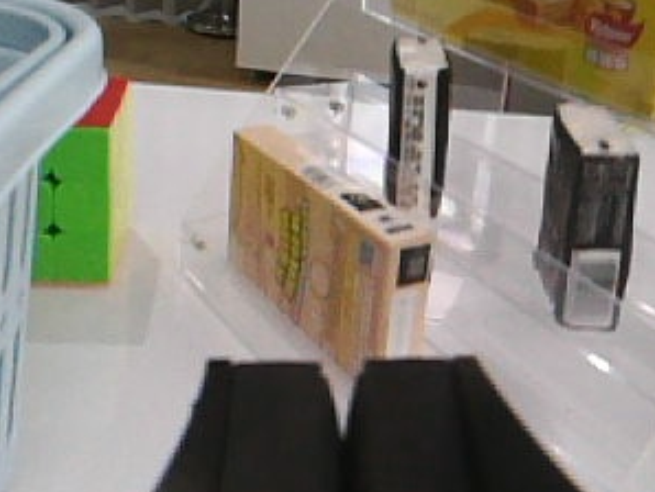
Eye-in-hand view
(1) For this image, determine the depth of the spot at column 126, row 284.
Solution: 23.5 in
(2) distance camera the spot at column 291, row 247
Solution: 21.0 in
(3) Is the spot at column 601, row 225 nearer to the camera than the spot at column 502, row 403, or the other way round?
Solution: The spot at column 502, row 403
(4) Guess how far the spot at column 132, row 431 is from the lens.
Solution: 18.8 in
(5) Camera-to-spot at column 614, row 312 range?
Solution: 16.5 in
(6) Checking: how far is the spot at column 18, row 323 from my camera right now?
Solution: 15.5 in
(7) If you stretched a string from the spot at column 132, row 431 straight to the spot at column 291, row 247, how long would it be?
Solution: 4.6 in
